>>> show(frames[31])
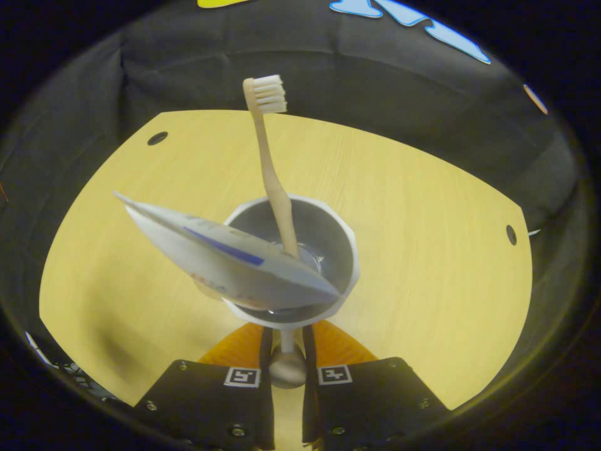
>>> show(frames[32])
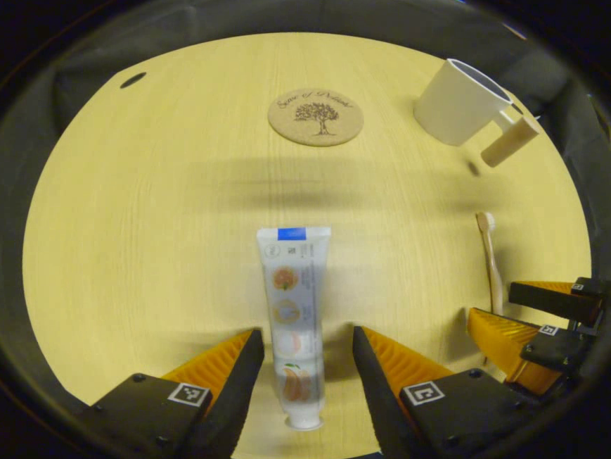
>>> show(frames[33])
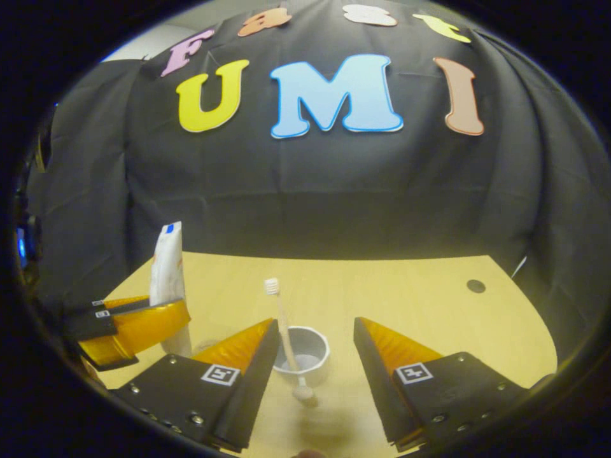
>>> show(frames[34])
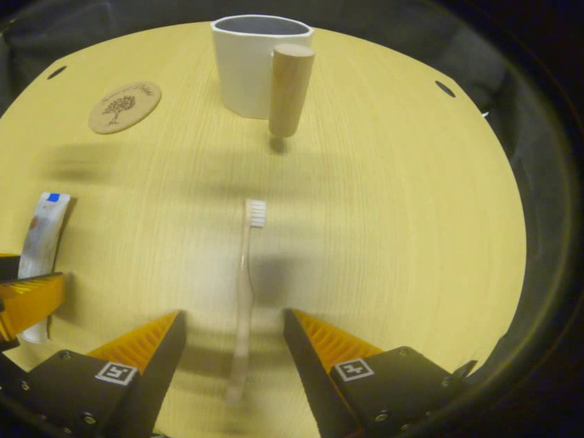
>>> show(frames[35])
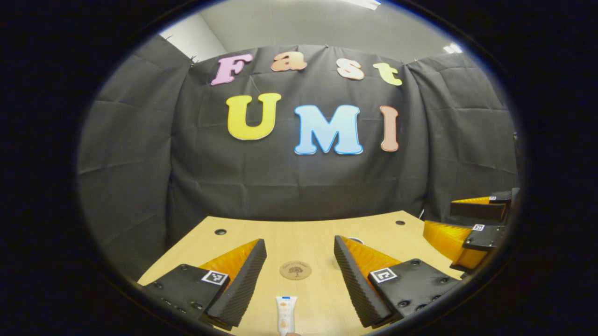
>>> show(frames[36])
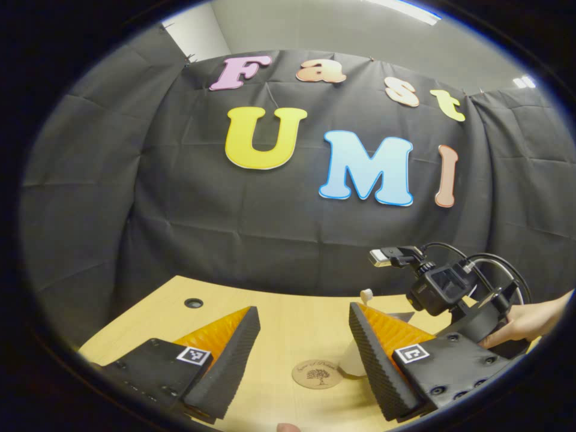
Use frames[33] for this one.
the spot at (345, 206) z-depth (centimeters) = 54.7
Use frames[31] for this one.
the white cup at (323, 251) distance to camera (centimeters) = 14.4
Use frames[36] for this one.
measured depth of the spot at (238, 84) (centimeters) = 72.1
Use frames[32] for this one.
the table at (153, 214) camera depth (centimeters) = 15.4
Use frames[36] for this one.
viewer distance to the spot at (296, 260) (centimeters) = 68.7
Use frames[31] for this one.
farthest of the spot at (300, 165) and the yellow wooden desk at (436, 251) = spot at (300, 165)
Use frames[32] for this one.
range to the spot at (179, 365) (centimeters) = 12.4
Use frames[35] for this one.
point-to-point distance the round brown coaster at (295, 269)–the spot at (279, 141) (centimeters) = 68.3
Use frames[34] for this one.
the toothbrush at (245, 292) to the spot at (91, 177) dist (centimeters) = 17.6
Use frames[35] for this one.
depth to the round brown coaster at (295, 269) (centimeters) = 36.5
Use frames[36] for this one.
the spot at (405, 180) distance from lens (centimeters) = 67.3
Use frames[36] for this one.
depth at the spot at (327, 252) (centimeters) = 68.2
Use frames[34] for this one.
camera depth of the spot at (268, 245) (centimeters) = 15.5
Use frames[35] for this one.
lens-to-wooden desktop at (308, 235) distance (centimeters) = 58.7
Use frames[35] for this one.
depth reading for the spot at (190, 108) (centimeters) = 74.7
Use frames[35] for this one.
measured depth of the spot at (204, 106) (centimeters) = 75.2
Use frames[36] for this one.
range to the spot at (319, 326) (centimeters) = 41.6
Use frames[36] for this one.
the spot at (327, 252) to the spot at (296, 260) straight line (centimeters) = 11.7
